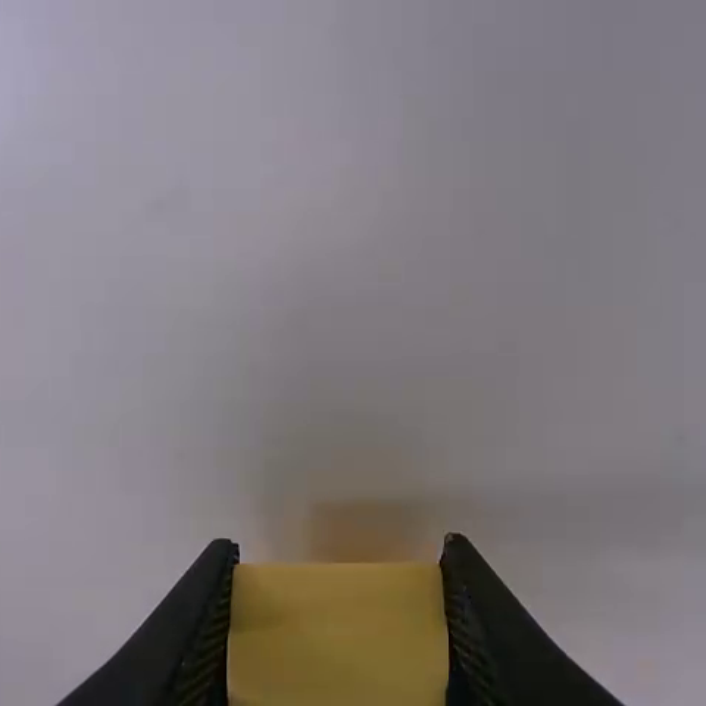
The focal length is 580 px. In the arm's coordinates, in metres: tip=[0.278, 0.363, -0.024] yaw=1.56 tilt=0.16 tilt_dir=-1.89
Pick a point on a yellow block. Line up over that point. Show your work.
Yellow block: at (337, 631)
Where the gripper would land: (336, 571)
Error right in the picture ~ 0.002 m
Error up in the picture ~ -0.001 m
Picture right, in the arm's axes = (cos(yaw), sin(yaw)) = (cos(1.56), sin(1.56)) = (0.011, 1.000)
Picture up, in the arm's axes = (-sin(yaw), cos(yaw)) = (-1.000, 0.011)
Move = error right * picture right + error up * picture up = 0.002 * (0.011, 1.000) + (-0.001) * (-1.000, 0.011) = (0.001, 0.002) m
Target = tip + move = (0.278, 0.363) + (0.001, 0.002) = (0.279, 0.365) m
Distance to move = sqrt(0.001**2 + 0.002**2) = 0.002 m
Already lined up (within 0.02 m)? 0.002 < 0.02, so yes
